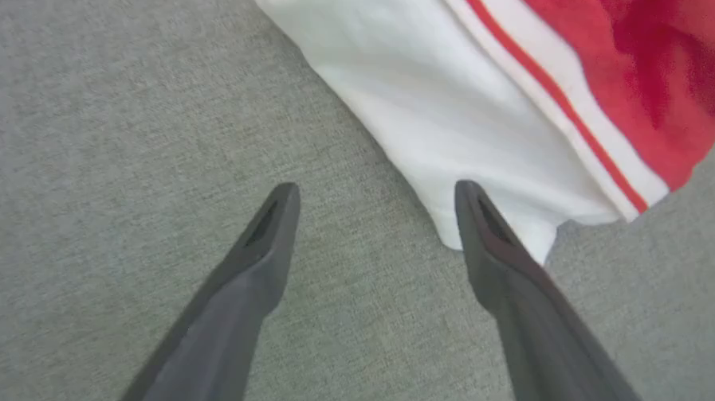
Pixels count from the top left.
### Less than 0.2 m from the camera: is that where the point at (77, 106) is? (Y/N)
Y.

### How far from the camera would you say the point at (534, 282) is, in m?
0.074 m.

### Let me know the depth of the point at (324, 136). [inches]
5.5 in.

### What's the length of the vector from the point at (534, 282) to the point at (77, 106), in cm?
15.1 cm.

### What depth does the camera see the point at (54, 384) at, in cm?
13.5 cm.

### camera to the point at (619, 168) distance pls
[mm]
117 mm.

